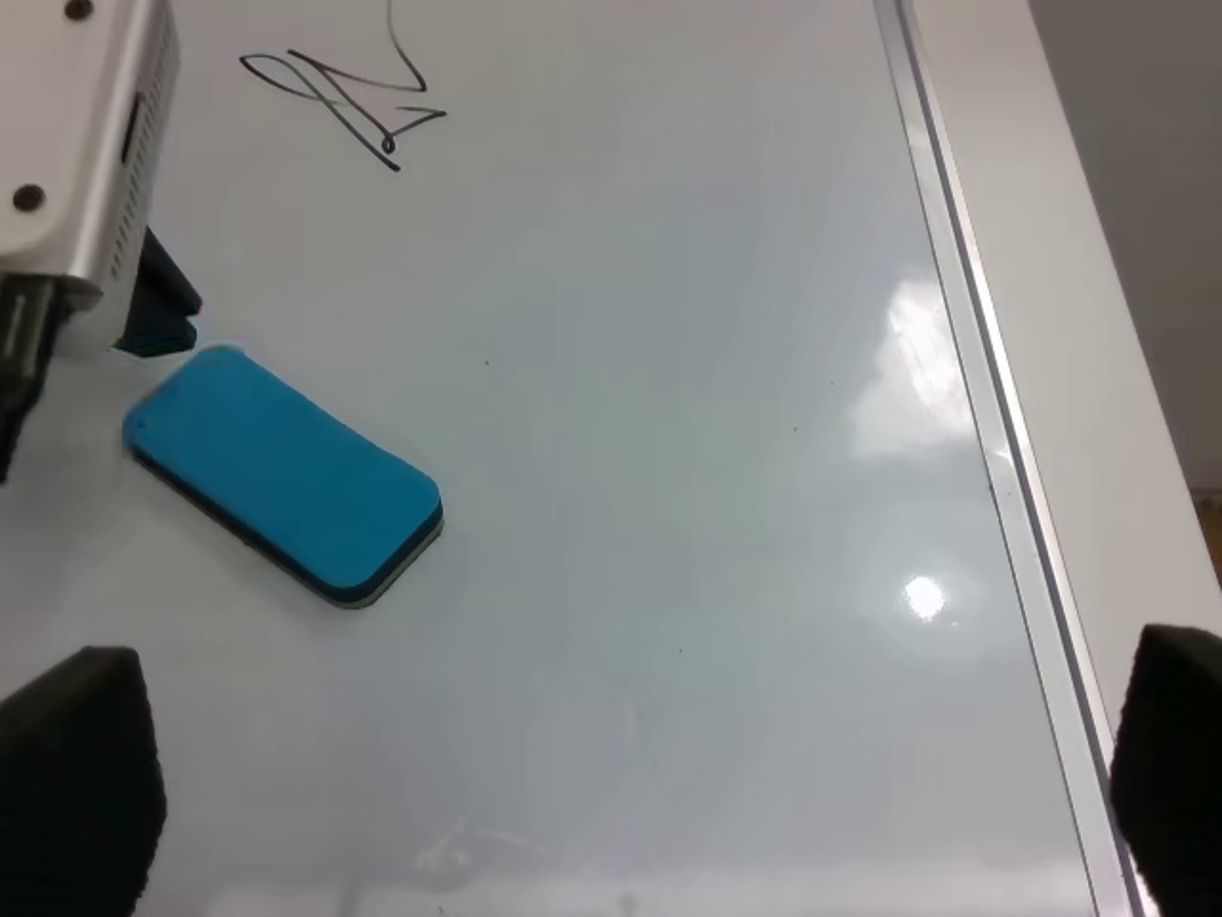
narrower than 3 cm, the eraser? Reply YES or NO. Answer: NO
What is the true length of the eraser, not its size in pixels? Roughly is fine. Answer: The length of the eraser is about 11 cm.
Between the notes and the eraser, what's closest to the camera? Answer: Of the notes and the eraser, the shallower in depth is the eraser.
